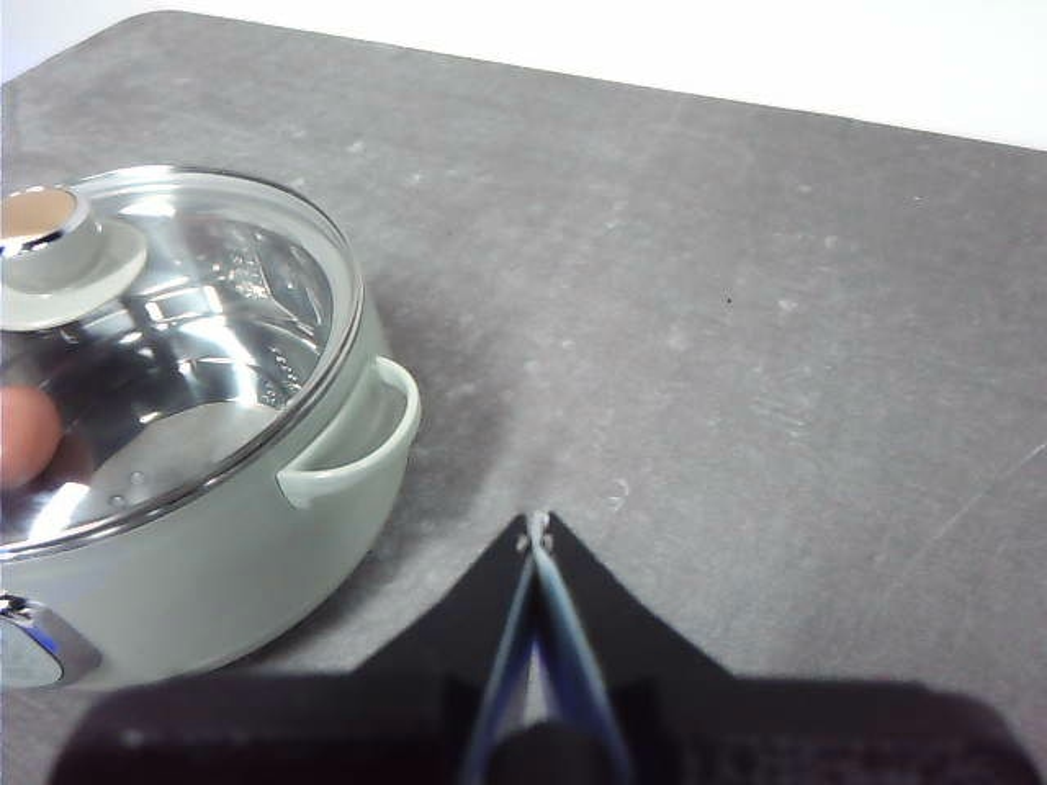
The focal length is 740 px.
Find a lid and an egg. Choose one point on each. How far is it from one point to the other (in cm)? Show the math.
Lid: pixel (180, 311), depth ≈ 41.8 cm
Egg: pixel (30, 424), depth ≈ 36.9 cm
Difference in the image plane ≈ 8.0 cm
Depth difference = 41.8 - 36.9 = 4.9 cm
Distance = √(difference in the image plane² + depth difference²) = √(8.0² + 4.9²) = 9.4 cm
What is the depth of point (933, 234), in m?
0.56
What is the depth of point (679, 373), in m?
0.48
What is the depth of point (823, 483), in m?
0.42
